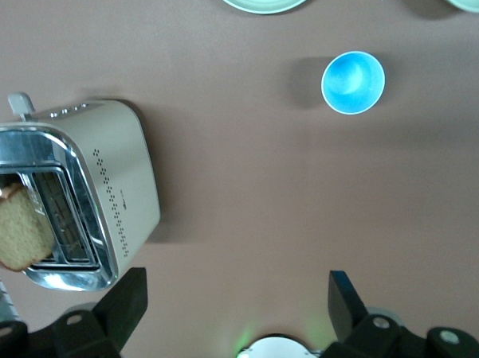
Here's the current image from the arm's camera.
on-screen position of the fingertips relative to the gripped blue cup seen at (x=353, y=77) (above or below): below
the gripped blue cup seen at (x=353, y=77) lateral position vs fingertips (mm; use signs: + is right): 150
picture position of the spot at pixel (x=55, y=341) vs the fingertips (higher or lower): lower
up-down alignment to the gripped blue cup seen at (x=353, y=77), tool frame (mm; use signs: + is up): 172
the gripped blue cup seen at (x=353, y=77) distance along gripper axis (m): 0.301
